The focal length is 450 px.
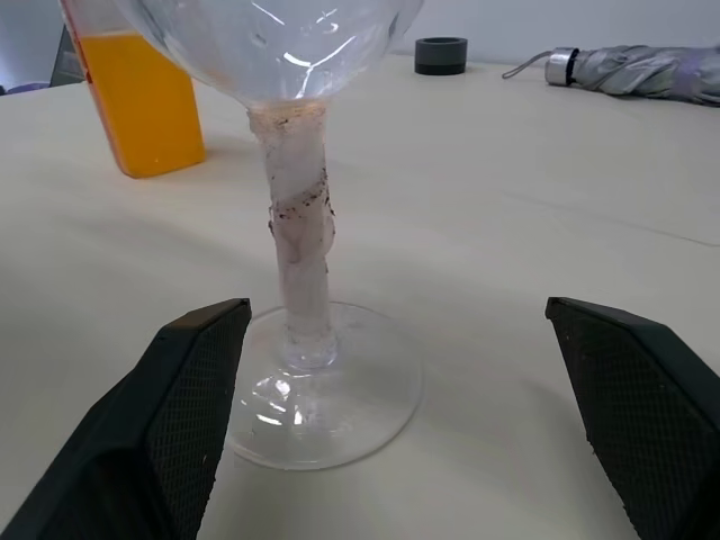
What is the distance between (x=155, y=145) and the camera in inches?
11.56

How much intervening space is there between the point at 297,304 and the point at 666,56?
0.459m

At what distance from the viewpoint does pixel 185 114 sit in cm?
29.7

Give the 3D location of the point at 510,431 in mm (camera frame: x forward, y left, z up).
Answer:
(120, -42, -44)

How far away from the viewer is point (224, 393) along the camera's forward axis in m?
0.084

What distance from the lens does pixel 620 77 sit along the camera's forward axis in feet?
1.368

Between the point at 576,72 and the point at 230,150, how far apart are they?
1.186ft

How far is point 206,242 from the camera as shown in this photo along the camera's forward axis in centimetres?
21.8

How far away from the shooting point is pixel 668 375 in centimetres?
6.5

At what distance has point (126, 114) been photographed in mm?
276

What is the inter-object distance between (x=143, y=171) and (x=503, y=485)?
0.286 m

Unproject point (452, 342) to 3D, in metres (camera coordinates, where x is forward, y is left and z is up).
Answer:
(0.150, -0.033, -0.025)

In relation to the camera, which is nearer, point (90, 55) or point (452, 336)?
point (452, 336)

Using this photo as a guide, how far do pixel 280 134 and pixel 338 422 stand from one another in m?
0.080

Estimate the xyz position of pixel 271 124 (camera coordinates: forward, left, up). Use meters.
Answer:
(0.089, 0.017, 0.029)

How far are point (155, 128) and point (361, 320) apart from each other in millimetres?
215

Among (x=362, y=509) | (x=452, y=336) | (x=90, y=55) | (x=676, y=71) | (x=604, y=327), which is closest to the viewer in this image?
(x=604, y=327)

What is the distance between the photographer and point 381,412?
128 millimetres

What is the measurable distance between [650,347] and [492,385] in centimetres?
6.9

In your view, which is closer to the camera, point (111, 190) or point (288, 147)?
point (288, 147)

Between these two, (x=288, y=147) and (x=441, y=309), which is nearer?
(x=288, y=147)

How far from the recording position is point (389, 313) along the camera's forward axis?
0.164 meters

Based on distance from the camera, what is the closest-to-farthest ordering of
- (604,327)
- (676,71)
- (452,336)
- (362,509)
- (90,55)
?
1. (604,327)
2. (362,509)
3. (452,336)
4. (90,55)
5. (676,71)
